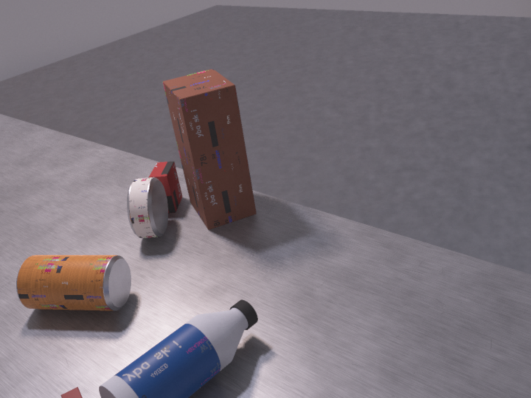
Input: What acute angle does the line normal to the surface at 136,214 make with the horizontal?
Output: 19°
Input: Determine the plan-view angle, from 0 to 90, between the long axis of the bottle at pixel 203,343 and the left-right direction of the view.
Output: 46°
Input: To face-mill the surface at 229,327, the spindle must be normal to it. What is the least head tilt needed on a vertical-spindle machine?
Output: 52°
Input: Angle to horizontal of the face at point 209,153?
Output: 90°
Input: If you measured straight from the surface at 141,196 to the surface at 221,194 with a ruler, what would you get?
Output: 4.3 inches
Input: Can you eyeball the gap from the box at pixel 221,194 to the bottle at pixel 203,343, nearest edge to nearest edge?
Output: 8.5 inches
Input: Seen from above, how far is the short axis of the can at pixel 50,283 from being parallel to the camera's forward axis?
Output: 10°
